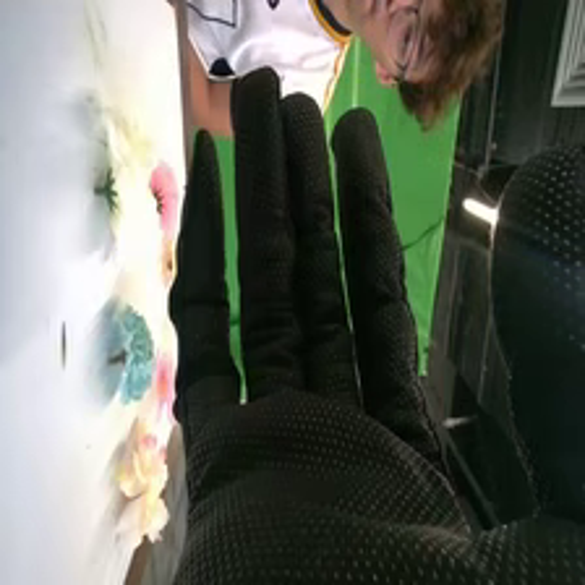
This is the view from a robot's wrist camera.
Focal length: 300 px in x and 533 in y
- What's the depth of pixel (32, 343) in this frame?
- It's roughly 16.2 centimetres from the lens.
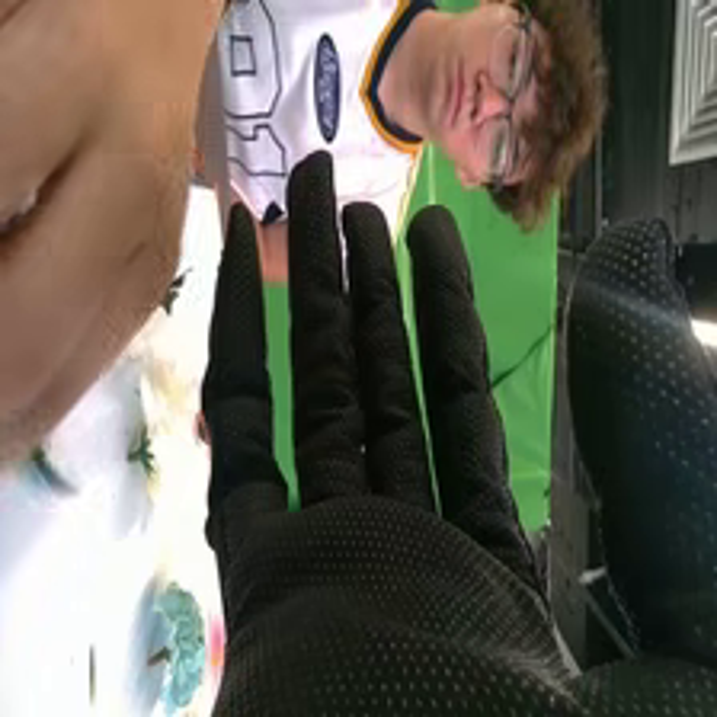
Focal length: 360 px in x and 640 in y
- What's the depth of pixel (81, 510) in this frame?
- It's roughly 18.2 centimetres from the lens.
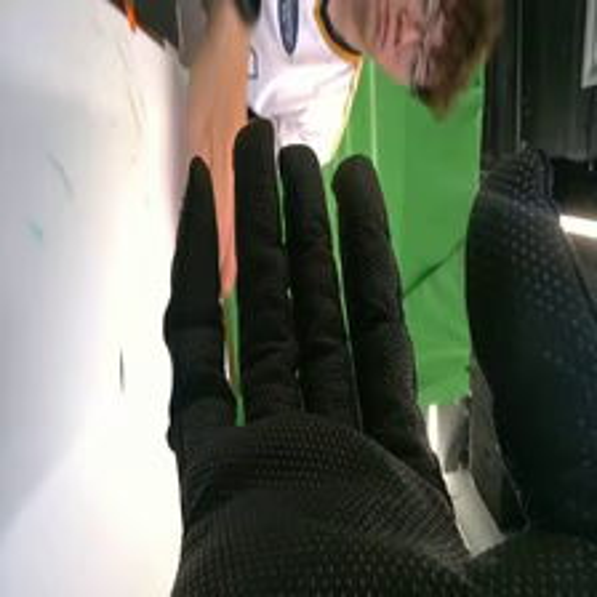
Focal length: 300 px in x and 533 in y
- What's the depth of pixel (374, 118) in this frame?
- It's roughly 143.1 centimetres from the lens.
